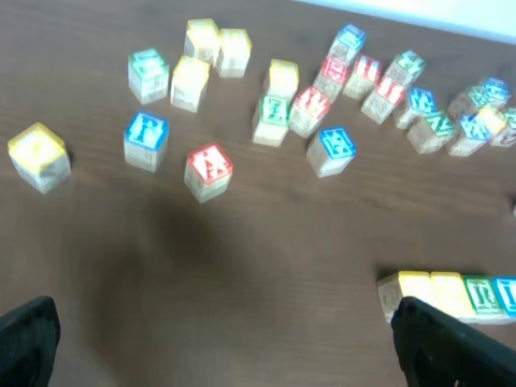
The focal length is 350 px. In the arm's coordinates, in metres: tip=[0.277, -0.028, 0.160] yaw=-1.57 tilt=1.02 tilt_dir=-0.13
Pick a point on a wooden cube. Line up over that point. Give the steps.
Wooden cube: pixel (38, 151)
Where the gripper would land: (167, 371)
Error right in the image ≈ -0.115 m
Error up in the image ≈ 0.146 m
Image right, in the arm's axes = (cos(yaw), sin(yaw)) = (cos(-1.57), sin(-1.57)) = (0.001, -1.000)
Image up, in the arm's axes = (-sin(yaw), cos(yaw)) = (1.000, 0.001)
Move = error right × image right + error up × image up = -0.115 × (0.001, -1.000) + 0.146 × (1.000, 0.001) = (0.146, 0.115) m
Goal = tip + move = (0.277, -0.028) + (0.146, 0.115) = (0.423, 0.087) m
Length of the move = √(0.146² + 0.115²) = 0.186 m
Already lined up (within 0.02 m)? 0.186 ≥ 0.02, so no
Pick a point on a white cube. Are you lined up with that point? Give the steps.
White cube: pixel (210, 165)
Where the gripper would land: (167, 371)
Error right in the image ≈ 0.019 m
Error up in the image ≈ 0.153 m
Image right, in the arm's axes = (cos(yaw), sin(yaw)) = (cos(-1.57), sin(-1.57)) = (0.001, -1.000)
Image up, in the arm's axes = (-sin(yaw), cos(yaw)) = (1.000, 0.001)
Move = error right × image right + error up × image up = 0.019 × (0.001, -1.000) + 0.153 × (1.000, 0.001) = (0.153, -0.019) m
Goal = tip + move = (0.277, -0.028) + (0.153, -0.019) = (0.430, -0.047) m
Length of the move = √(0.153² + (-0.019)²) = 0.154 m
Lined up (within 0.02 m)? 0.154 ≥ 0.02, so no
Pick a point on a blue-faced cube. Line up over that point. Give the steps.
Blue-faced cube: pixel (331, 152)
Where the gripper would land: (167, 371)
Error right in the image ≈ 0.133 m
Error up in the image ≈ 0.186 m
Image right, in the arm's axes = (cos(yaw), sin(yaw)) = (cos(-1.57), sin(-1.57)) = (0.001, -1.000)
Image up, in the arm's axes = (-sin(yaw), cos(yaw)) = (1.000, 0.001)
Move = error right × image right + error up × image up = 0.133 × (0.001, -1.000) + 0.186 × (1.000, 0.001) = (0.186, -0.133) m
Goal = tip + move = (0.277, -0.028) + (0.186, -0.133) = (0.463, -0.161) m
Length of the move = √(0.186² + (-0.133)²) = 0.229 m
Already lined up (within 0.02 m)? 0.229 ≥ 0.02, so no
